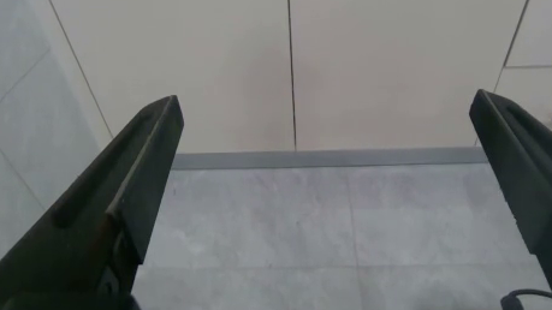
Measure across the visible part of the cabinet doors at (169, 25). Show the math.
Real span ≈ 38.4 cm
Endpoints: (65, 28), (287, 22)
Span in the image = √((287 - 65)² + (28 - 22)²) = 222 px
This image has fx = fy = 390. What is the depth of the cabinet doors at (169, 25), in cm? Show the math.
Distance from the camera = focal length · real span / span in the image = 390 · 38.4 / 222 = 67.5 cm
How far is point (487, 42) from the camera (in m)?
0.695
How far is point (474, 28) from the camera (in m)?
0.677
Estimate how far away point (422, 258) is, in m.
0.789
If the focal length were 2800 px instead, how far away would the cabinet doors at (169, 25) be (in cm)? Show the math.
Distance from the camera = focal length · real span / span in the image = 2800 · 38.4 / 222 = 484.3 cm
